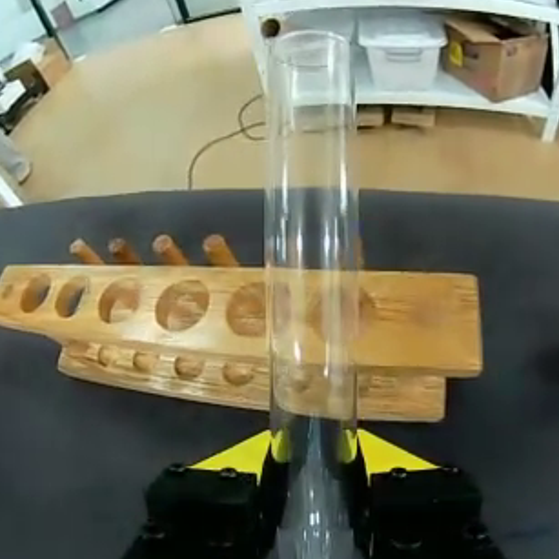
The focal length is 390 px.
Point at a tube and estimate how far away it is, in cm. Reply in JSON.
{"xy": [310, 199], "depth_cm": 9.5}
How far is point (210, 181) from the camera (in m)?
1.47
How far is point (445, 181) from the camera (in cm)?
127.9
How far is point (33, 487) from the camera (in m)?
0.18
